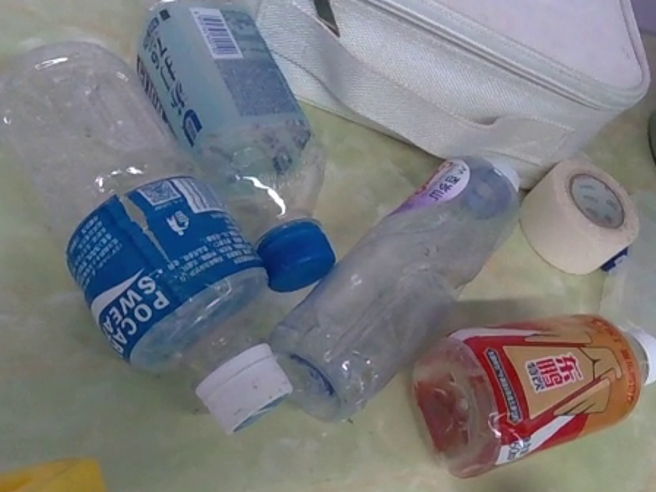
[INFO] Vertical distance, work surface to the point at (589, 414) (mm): 49
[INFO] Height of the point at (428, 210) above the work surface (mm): 52
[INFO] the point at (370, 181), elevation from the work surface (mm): 0
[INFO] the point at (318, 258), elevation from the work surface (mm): 40
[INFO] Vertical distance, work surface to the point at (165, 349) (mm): 39
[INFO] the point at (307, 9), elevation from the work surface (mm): 63
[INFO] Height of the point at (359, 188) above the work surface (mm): 0
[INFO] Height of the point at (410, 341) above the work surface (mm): 46
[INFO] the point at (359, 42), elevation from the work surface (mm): 60
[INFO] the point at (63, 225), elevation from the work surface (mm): 42
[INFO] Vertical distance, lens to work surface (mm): 240
